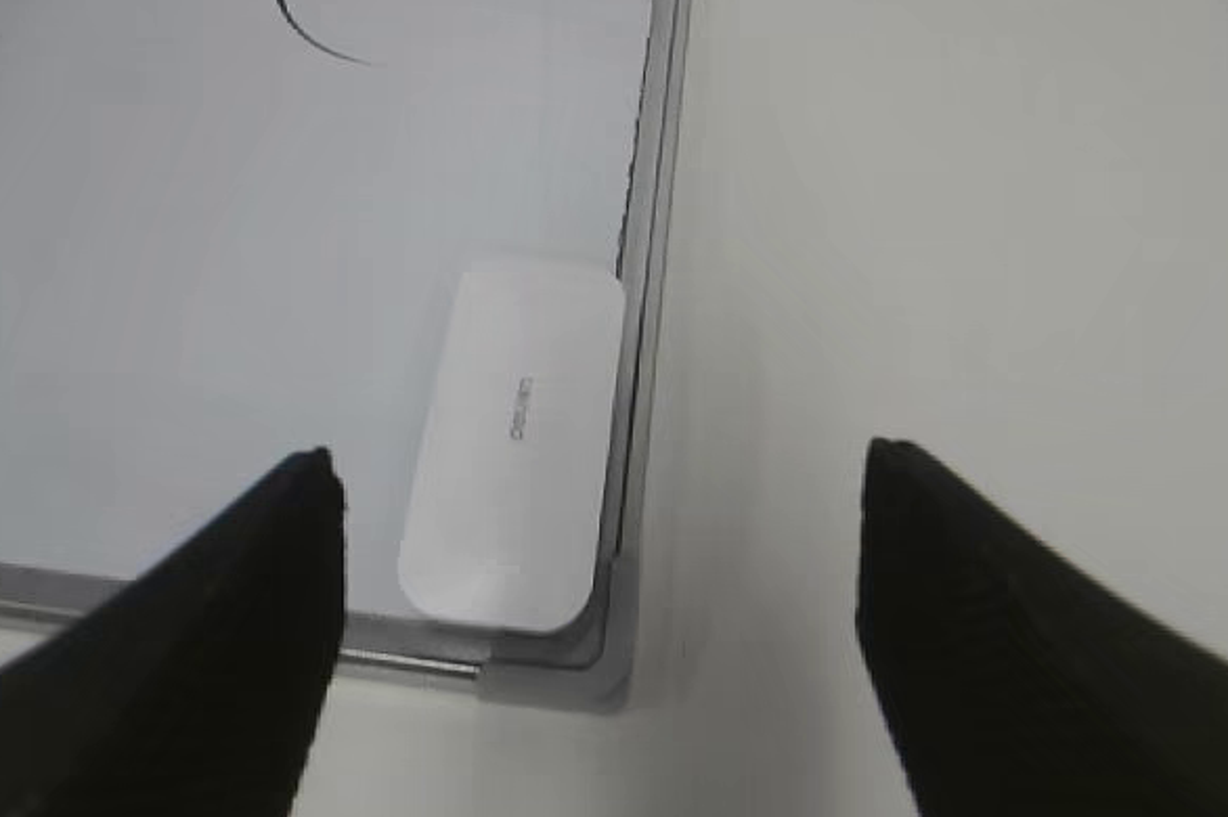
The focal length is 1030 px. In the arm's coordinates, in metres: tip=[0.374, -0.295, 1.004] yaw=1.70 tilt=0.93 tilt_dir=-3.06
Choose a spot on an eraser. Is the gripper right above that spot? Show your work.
Eraser: pixel (516, 447)
Spot straight below the gripper: (534, 737)
Offset right in the image ≈ -0.008 m
Offset up in the image ≈ 0.090 m
Image right, in the arm's axes = (cos(yaw), sin(yaw)) = (cos(1.70), sin(1.70)) = (-0.129, 0.992)
Image up, in the arm's axes = (-sin(yaw), cos(yaw)) = (-0.992, -0.129)
Move = offset right × image right + offset up × image up = -0.008 × (-0.129, 0.992) + 0.090 × (-0.992, -0.129) = (-0.088, -0.020) m
Goal = tip + move = (0.374, -0.295) + (-0.088, -0.020) = (0.286, -0.315) m
Length of the move = √((-0.088)² + (-0.020)²) = 0.090 m
Lined up (within 0.02 m)? 0.090 ≥ 0.02, so no
